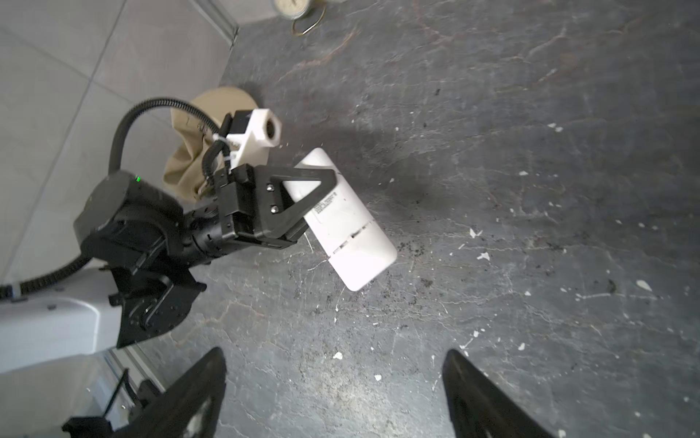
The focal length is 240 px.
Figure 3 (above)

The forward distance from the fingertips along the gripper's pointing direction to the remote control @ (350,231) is 0.13 meters.
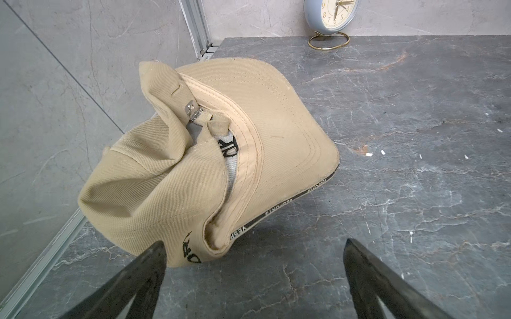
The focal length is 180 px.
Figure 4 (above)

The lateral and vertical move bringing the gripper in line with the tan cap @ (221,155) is 0.03 meters left and 0.01 meters up.
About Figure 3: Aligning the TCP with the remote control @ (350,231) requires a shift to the right.
